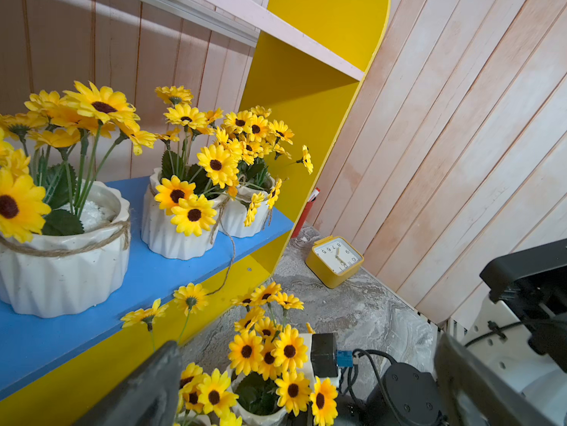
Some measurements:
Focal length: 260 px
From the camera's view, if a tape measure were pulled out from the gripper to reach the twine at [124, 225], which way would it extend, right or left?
Left
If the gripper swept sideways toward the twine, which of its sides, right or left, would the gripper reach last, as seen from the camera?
Left
